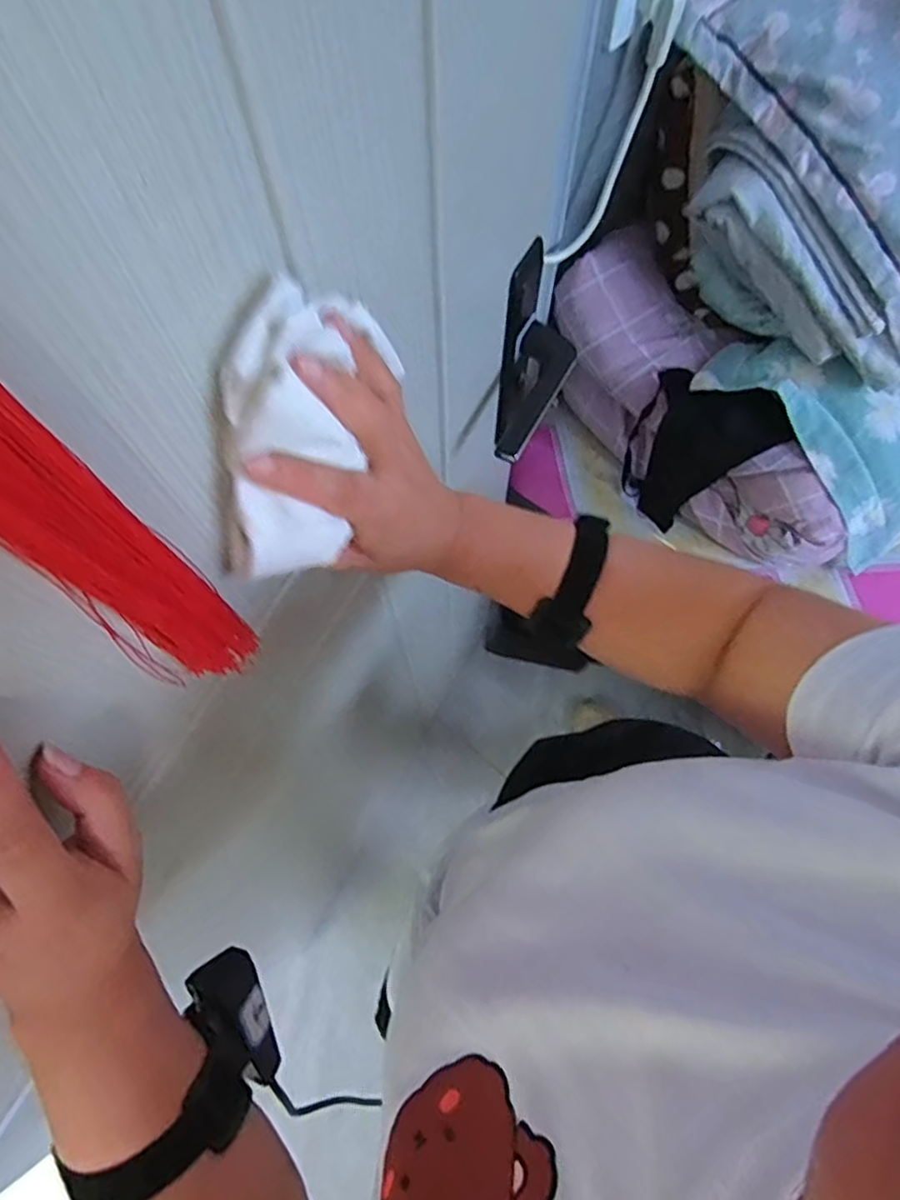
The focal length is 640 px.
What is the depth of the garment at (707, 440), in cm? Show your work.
Edges: (636, 504), (780, 399)
Physical size: about 22.0 cm
Size in the image = sqrt((780 - 636)^2 + (504 - 399)^2) = 178 px
Depth = focal length * physical size / size in the image = 640 * 22.0 / 178 = 79.1 cm
